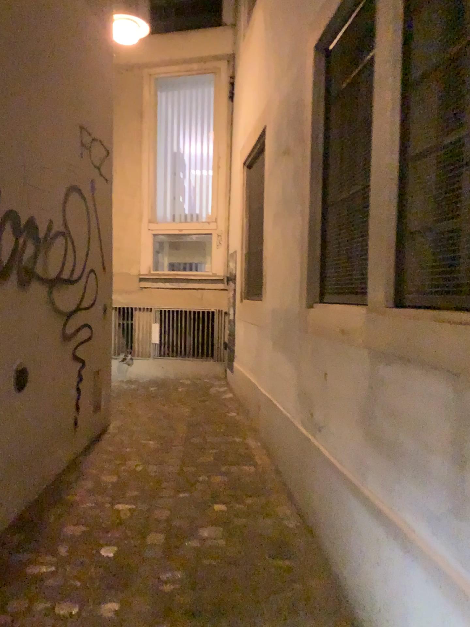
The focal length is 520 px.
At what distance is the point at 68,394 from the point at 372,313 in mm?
2022

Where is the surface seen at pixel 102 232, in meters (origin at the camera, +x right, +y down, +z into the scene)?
(-0.94, -0.53, 3.70)

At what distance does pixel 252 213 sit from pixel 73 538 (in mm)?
3331

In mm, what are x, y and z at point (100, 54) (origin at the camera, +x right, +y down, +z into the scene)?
(-956, -1808, 3709)

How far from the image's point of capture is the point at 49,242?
9.14ft

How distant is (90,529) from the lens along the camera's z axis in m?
2.41

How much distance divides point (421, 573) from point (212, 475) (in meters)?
1.80

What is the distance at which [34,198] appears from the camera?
2.60 meters

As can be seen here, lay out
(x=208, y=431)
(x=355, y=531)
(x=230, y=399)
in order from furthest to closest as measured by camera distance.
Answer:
(x=230, y=399)
(x=208, y=431)
(x=355, y=531)

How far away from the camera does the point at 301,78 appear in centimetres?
283

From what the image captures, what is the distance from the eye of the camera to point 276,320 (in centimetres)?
330

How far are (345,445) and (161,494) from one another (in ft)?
4.01

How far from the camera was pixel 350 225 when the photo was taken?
2.21 meters

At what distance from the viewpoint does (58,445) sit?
9.63ft

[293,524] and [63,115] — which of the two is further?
[63,115]

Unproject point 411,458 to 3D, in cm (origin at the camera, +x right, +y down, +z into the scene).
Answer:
(51, 43, 148)

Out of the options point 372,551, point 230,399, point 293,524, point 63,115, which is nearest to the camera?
point 372,551

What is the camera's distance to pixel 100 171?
3.60 m

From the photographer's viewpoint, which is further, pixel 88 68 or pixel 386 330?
pixel 88 68

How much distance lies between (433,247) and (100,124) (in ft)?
9.14

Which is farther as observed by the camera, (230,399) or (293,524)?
(230,399)

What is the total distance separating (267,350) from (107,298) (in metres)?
1.27

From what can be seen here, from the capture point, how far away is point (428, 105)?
1603 mm
